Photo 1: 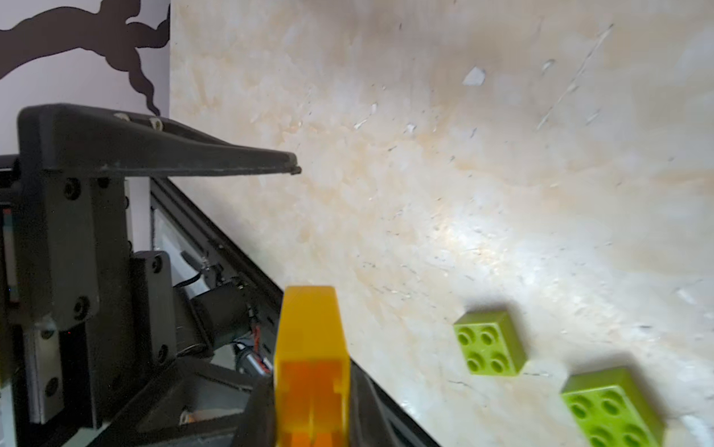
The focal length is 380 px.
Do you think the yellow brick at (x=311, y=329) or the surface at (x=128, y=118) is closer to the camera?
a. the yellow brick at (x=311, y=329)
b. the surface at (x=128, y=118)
a

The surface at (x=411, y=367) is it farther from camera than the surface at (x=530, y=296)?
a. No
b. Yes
b

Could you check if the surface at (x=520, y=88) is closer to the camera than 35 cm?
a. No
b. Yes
b

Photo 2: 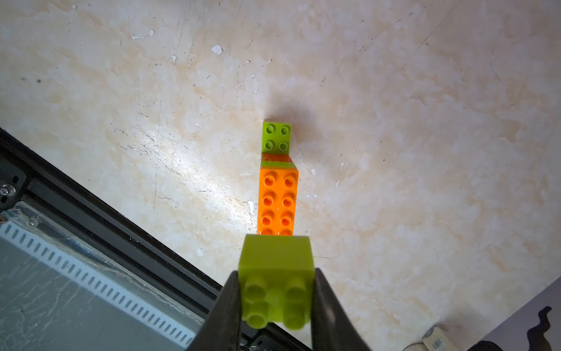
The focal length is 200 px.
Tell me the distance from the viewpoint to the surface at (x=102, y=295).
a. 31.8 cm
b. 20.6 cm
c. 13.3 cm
a

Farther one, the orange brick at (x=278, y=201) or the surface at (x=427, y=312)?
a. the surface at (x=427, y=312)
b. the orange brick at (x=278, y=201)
a

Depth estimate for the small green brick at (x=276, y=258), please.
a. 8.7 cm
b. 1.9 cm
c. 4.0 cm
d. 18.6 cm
a

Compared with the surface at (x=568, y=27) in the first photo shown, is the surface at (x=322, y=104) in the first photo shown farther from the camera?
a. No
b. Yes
b

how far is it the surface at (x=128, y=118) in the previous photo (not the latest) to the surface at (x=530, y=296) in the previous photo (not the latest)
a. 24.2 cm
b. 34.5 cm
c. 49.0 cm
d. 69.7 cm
a

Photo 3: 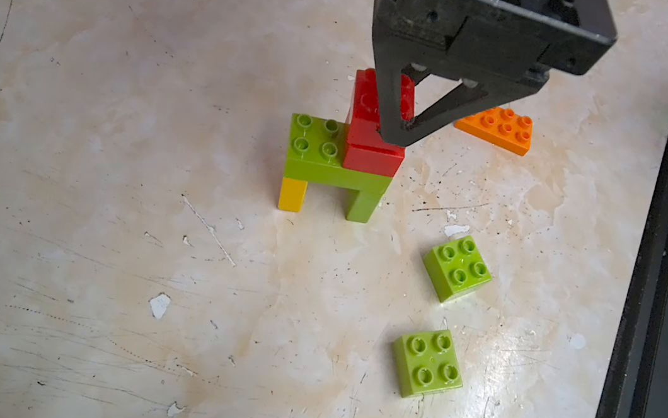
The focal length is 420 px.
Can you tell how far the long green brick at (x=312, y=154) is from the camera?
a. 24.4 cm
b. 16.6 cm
a

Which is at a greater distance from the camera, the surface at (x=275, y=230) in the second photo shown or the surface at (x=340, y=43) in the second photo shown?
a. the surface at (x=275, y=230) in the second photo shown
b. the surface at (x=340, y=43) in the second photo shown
b

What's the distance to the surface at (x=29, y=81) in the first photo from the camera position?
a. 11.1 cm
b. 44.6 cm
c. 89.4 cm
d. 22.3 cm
b

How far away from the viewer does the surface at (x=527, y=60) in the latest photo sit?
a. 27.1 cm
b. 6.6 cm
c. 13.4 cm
c

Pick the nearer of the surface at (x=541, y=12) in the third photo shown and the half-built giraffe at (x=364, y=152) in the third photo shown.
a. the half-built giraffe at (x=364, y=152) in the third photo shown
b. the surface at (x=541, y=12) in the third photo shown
b

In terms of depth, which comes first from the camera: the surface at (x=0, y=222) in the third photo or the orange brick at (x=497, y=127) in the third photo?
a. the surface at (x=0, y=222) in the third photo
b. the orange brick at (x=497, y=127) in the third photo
a

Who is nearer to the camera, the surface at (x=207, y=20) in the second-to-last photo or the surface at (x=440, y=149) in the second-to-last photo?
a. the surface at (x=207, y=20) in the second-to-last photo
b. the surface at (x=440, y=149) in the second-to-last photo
a

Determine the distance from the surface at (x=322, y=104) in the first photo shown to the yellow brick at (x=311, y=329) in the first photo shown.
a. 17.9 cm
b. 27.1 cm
b

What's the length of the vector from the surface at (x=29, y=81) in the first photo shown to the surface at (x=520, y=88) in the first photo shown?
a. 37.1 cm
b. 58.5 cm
b

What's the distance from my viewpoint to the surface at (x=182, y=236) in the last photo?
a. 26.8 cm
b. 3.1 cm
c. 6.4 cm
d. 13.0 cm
a

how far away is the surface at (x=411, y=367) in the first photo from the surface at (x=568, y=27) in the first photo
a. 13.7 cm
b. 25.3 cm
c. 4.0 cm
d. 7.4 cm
b

